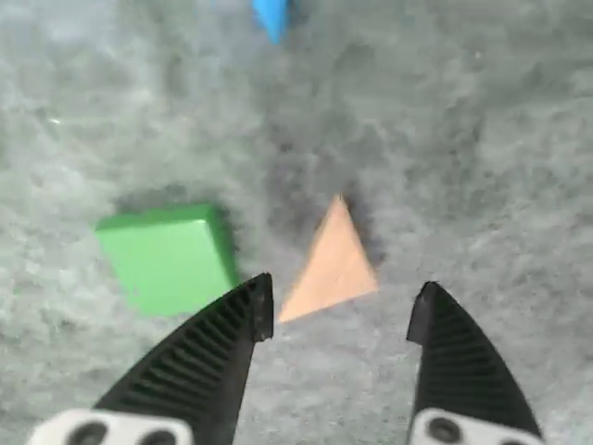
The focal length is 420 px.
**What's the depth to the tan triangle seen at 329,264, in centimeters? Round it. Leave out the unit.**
13

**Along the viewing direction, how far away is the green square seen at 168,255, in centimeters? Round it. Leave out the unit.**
12

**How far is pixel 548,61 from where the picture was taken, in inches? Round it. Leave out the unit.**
4

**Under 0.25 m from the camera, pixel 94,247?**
Yes.

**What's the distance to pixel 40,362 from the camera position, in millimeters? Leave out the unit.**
160

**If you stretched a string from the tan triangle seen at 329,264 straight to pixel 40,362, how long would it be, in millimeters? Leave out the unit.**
120

